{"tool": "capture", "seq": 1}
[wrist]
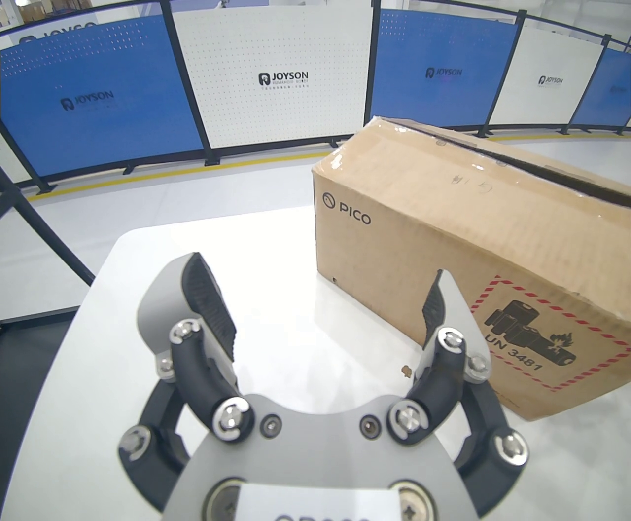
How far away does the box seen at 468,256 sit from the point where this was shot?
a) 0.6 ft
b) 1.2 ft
a) 0.6 ft
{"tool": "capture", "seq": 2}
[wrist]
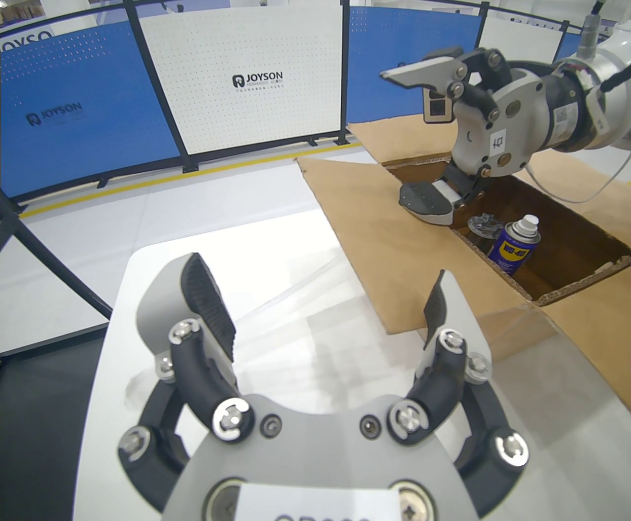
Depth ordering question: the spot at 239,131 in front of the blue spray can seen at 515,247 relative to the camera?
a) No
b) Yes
a) No
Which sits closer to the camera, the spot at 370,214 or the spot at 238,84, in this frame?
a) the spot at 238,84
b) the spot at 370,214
b) the spot at 370,214
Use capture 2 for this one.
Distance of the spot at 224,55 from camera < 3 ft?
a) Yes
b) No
b) No
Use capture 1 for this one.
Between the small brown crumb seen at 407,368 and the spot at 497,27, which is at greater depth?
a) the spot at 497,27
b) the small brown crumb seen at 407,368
a) the spot at 497,27
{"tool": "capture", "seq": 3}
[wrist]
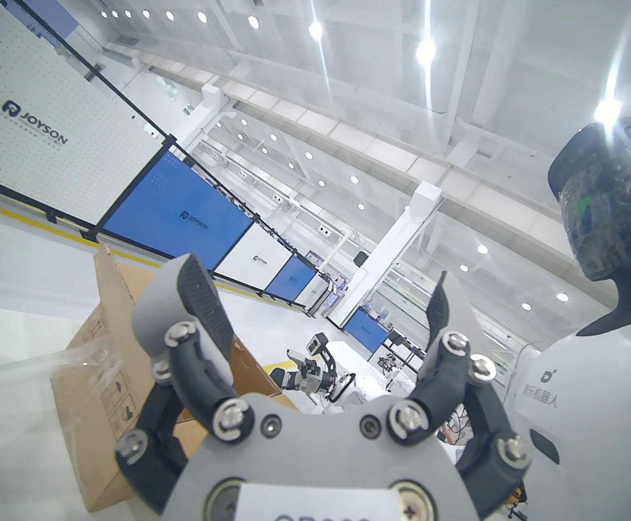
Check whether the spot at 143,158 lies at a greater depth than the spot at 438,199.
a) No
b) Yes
a) No
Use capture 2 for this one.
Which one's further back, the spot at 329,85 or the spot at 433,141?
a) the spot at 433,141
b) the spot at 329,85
b) the spot at 329,85
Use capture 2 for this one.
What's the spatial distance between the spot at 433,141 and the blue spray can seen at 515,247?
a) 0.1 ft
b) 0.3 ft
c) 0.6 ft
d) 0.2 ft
c) 0.6 ft
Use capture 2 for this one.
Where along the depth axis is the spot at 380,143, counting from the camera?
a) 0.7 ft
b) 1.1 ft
b) 1.1 ft
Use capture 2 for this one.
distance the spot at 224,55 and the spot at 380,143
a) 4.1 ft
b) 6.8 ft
b) 6.8 ft
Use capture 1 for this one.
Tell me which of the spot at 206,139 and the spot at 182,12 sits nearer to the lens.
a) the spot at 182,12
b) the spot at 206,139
a) the spot at 182,12
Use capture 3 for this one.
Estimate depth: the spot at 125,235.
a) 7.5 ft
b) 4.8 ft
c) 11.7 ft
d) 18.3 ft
a) 7.5 ft
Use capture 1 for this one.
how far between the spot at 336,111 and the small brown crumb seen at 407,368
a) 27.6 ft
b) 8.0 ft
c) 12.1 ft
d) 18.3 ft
b) 8.0 ft
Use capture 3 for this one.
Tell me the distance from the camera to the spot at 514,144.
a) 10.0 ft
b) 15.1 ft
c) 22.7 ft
c) 22.7 ft
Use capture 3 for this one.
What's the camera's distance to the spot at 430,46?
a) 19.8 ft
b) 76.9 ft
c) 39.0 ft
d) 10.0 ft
a) 19.8 ft
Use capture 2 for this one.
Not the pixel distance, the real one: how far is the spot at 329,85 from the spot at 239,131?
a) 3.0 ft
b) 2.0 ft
a) 3.0 ft
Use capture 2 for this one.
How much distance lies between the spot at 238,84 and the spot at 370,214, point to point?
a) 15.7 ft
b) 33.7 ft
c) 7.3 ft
c) 7.3 ft
